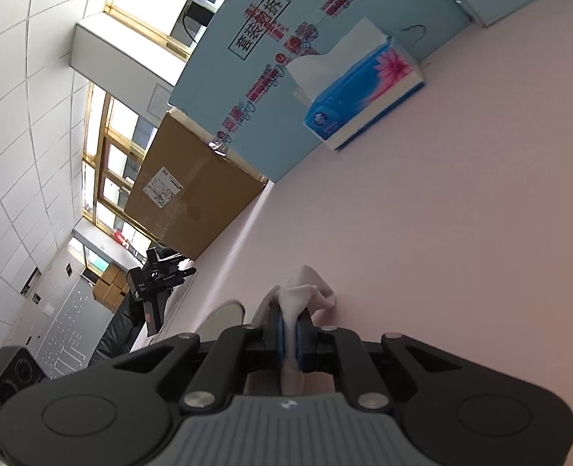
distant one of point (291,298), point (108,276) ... Point (108,276)
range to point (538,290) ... 8.0 cm
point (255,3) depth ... 34.2 cm
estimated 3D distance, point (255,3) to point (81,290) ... 594.7 cm
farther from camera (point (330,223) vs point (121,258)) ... Point (121,258)
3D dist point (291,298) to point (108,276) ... 560.4 cm
